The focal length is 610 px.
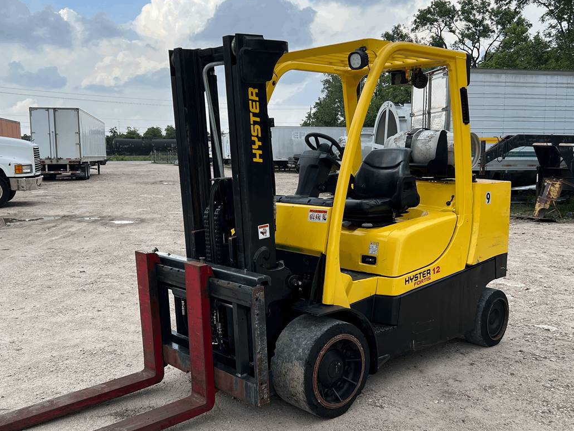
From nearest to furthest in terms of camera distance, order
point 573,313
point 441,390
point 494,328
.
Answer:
point 441,390 → point 494,328 → point 573,313

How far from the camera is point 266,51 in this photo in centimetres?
374

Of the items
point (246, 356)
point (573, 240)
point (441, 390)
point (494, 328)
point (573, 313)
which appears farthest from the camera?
point (573, 240)

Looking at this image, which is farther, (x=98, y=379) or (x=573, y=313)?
(x=573, y=313)

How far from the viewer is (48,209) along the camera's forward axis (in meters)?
17.4

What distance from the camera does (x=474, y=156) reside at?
521cm

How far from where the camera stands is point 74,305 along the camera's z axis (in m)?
7.06

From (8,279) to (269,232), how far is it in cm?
598

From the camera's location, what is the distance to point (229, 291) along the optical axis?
3.80 metres

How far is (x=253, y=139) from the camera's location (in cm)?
383

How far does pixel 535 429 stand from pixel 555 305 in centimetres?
340

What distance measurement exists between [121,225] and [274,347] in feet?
34.0

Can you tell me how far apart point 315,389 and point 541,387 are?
1.96m

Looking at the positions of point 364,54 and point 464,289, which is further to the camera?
point 464,289

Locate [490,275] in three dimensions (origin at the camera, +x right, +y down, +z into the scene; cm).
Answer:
(184, 54, 550)

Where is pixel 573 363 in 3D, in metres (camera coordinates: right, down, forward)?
(2.42, 1.25, 5.14)

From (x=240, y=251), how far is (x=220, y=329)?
0.61 metres

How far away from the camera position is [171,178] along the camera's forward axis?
105ft

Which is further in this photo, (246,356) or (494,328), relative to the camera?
(494,328)

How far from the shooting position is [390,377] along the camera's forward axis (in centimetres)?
479

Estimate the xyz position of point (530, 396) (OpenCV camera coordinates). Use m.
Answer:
(1.79, 1.33, 4.48)

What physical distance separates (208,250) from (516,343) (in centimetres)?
316

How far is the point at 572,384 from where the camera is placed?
4.68 metres
